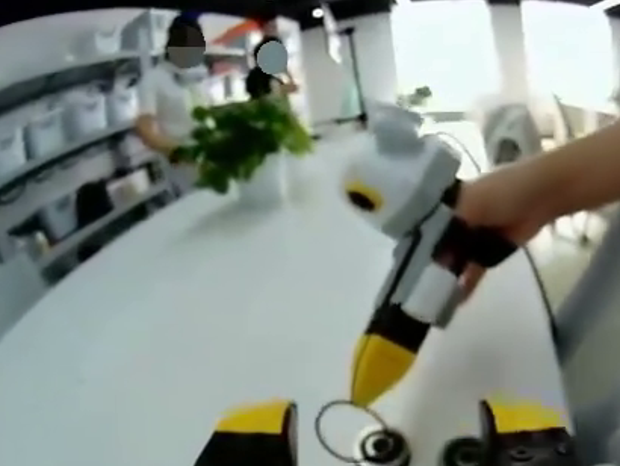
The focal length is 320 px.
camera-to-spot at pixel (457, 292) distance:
17.6cm
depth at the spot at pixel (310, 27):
452.8cm
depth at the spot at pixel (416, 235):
21.4cm
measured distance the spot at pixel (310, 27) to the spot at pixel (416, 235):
546.1cm
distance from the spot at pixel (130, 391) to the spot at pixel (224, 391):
14.4cm
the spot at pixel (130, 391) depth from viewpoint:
32.3cm
